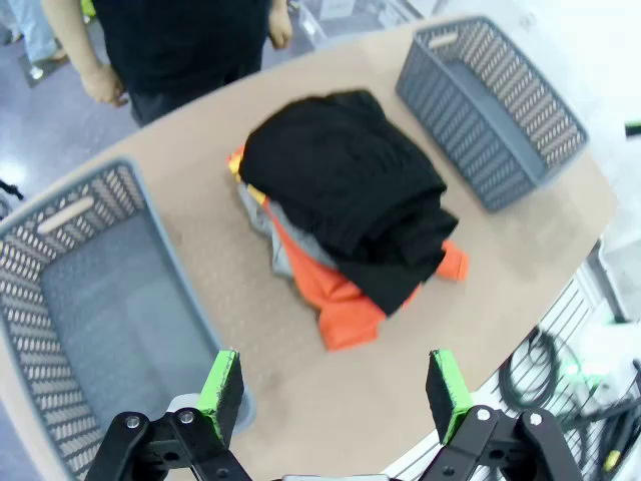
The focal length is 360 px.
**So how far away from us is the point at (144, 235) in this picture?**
38.5 cm

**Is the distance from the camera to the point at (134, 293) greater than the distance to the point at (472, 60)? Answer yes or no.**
no

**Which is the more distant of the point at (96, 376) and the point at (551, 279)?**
the point at (551, 279)

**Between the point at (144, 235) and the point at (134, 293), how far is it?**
6.6 cm

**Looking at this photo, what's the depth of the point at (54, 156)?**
110.4 cm

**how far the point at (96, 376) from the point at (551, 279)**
74.4 cm

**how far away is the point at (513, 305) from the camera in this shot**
54.6 cm

